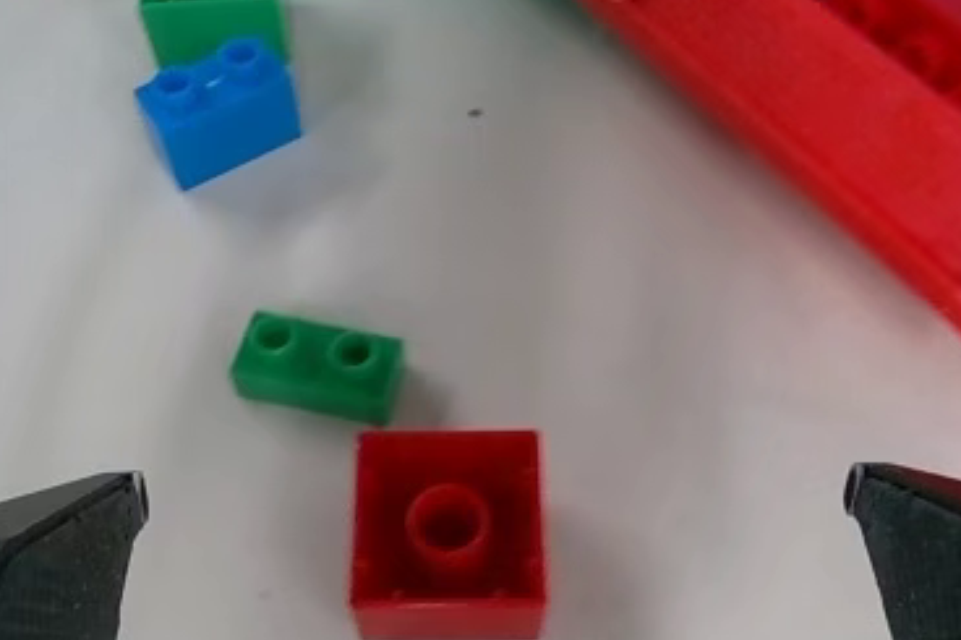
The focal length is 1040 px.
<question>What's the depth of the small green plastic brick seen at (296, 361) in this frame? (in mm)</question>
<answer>204</answer>
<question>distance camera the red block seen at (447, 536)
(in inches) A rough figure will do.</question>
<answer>7</answer>
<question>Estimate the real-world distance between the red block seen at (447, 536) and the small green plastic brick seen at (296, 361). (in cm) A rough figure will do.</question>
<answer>5</answer>
